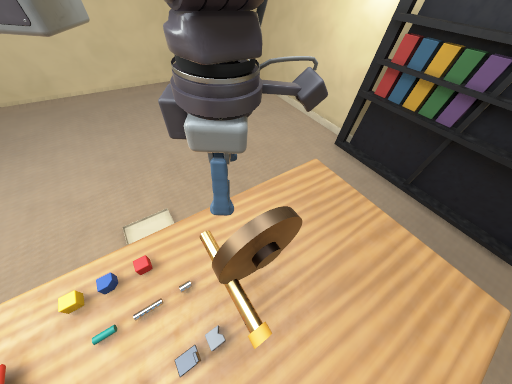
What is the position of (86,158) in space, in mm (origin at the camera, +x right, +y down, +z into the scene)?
(-1833, -362, 2041)

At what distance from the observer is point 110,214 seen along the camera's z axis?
162.6 cm

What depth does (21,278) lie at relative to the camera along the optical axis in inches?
50.04

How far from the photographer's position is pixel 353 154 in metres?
2.32

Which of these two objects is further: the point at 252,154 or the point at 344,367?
the point at 252,154

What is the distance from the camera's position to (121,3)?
255.0cm

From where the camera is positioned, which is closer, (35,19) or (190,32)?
(190,32)

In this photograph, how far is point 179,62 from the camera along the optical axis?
4.78 inches

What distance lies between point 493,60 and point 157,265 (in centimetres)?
231.5

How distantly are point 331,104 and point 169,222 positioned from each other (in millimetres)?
2516

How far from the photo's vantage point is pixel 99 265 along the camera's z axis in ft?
2.04

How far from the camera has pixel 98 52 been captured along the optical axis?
8.957 ft

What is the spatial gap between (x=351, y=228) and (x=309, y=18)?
2862mm

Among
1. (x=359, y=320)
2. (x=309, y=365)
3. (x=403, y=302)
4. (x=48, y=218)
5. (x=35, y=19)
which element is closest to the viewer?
(x=35, y=19)

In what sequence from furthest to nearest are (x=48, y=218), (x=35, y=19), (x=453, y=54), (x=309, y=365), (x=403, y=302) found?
1. (x=48, y=218)
2. (x=453, y=54)
3. (x=403, y=302)
4. (x=309, y=365)
5. (x=35, y=19)

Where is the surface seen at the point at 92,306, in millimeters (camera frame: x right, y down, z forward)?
(-476, 333, 549)

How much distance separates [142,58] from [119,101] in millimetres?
834

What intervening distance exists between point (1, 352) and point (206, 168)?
1725 millimetres

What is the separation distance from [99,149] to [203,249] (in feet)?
7.46

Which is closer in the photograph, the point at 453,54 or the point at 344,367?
the point at 344,367

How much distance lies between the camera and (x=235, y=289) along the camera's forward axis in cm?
41.3

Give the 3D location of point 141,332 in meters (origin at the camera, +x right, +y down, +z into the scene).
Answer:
(-0.315, 0.386, 0.519)

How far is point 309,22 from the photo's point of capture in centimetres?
241.1
